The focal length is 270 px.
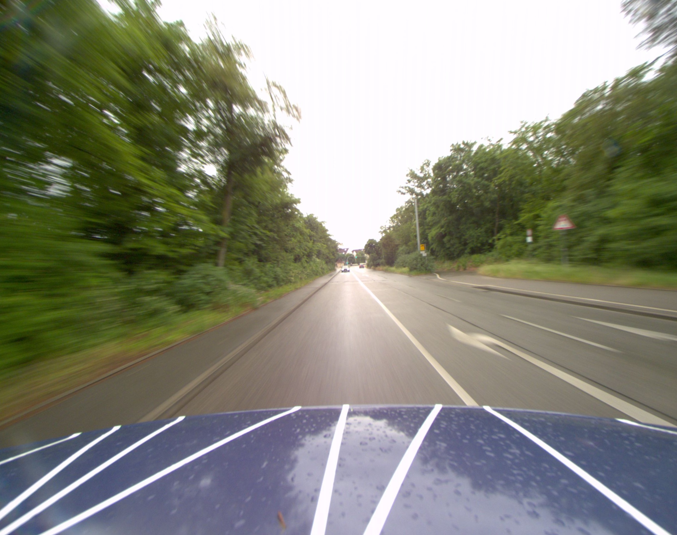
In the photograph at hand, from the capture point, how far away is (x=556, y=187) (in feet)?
76.7

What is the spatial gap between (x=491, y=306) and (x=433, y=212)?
3716 cm

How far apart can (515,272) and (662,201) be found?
283 inches

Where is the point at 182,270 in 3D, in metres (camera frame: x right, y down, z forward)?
(-5.47, 0.09, 9.82)

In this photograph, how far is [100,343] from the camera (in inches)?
223

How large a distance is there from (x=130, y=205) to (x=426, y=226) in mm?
43389

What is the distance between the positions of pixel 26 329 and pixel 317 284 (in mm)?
19928

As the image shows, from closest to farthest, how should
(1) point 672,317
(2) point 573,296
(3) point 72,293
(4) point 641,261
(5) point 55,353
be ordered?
(5) point 55,353
(3) point 72,293
(1) point 672,317
(2) point 573,296
(4) point 641,261

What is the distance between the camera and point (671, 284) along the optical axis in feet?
28.0

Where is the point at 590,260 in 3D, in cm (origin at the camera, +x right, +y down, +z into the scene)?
(1292, -35, 1361)

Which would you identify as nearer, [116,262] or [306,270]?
[116,262]

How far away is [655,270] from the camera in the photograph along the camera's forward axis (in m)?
10.2

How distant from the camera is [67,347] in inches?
199

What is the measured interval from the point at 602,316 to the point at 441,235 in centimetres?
3423

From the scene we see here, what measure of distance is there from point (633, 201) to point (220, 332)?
16.6 metres

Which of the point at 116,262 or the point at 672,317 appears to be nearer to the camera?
the point at 672,317

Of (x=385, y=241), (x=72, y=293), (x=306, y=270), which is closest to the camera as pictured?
(x=72, y=293)

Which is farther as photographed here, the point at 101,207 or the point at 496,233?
the point at 496,233

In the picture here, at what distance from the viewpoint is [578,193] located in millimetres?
15715

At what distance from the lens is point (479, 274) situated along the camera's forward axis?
2256cm

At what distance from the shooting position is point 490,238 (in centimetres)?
3283

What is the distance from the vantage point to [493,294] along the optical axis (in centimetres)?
1242

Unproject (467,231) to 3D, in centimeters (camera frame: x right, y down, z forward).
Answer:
(1652, -459, 3444)
